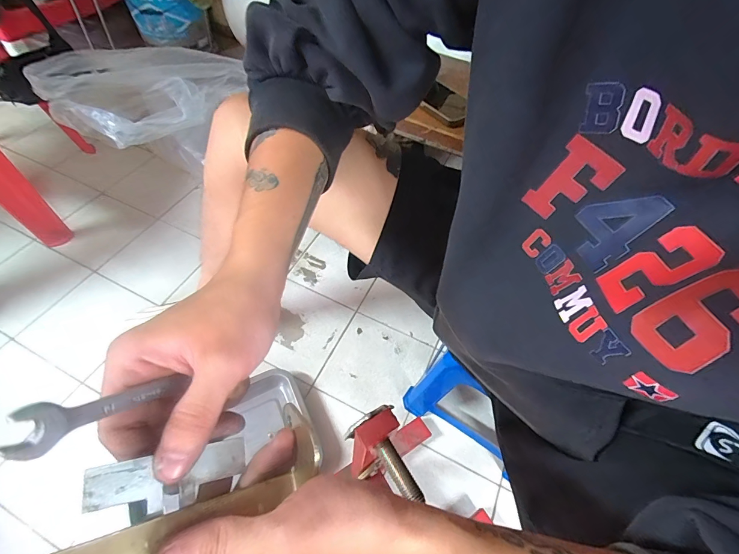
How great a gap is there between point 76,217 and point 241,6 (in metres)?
0.864

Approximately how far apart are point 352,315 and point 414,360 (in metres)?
0.178

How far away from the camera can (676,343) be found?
0.578 ft

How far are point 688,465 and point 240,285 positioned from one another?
14.14 inches

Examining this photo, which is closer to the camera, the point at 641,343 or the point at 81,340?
the point at 641,343

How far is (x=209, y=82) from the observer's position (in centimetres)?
98.4

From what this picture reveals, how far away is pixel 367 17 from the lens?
25.7 cm

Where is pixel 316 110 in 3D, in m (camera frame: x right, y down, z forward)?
(-0.042, -0.132, 0.286)

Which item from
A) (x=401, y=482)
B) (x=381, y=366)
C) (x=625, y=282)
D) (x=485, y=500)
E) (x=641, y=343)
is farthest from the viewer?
(x=381, y=366)

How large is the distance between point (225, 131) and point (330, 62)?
0.173 m

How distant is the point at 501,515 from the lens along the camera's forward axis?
633 mm

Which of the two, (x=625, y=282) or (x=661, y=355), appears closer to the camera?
(x=661, y=355)

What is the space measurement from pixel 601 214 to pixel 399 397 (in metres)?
0.596

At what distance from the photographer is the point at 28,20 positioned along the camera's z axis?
132.1 centimetres

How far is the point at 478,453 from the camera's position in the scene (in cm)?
69.6

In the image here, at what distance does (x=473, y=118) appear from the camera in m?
0.261

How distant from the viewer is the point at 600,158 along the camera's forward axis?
22.7 cm

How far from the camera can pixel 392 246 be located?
16.87 inches

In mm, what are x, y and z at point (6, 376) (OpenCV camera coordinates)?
(-747, 205, 738)

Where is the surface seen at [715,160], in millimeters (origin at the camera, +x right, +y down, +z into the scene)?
(164, -55, 170)

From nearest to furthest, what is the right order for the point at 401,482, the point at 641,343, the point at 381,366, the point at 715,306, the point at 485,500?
the point at 715,306, the point at 641,343, the point at 401,482, the point at 485,500, the point at 381,366

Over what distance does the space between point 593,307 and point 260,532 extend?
21.4 centimetres

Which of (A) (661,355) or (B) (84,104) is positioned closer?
(A) (661,355)
